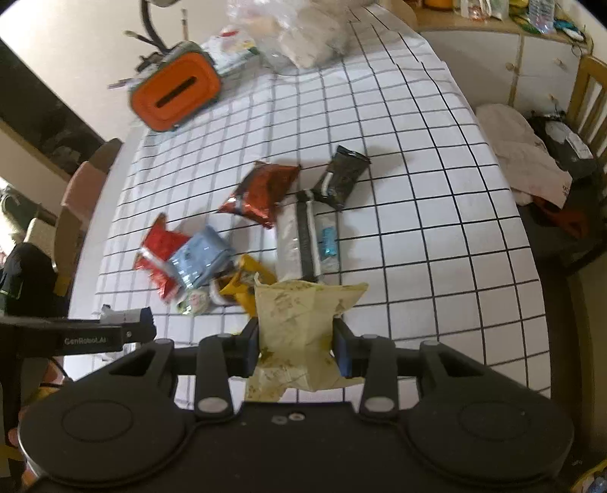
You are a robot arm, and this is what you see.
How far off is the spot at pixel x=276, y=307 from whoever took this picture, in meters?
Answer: About 0.129 meters
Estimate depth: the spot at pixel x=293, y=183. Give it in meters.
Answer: About 0.367 meters
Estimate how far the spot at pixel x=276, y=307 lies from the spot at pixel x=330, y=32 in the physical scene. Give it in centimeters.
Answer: About 51.9 centimeters
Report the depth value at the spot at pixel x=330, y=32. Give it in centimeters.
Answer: About 39.6 centimeters
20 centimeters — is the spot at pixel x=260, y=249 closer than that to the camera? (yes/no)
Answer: No
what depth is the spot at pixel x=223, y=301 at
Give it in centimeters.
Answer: About 30.1 centimeters
